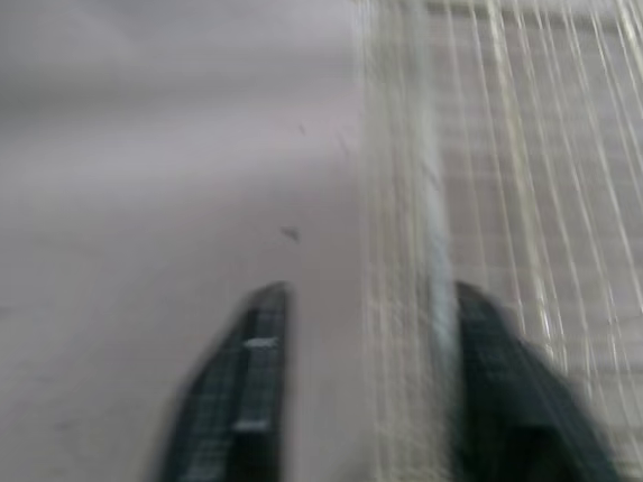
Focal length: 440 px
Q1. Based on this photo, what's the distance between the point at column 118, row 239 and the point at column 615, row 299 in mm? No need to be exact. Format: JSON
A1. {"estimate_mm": 213}

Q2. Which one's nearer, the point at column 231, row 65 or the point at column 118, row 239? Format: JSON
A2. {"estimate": "point at column 118, row 239"}

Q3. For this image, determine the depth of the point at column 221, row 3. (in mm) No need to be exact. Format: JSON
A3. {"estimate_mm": 215}

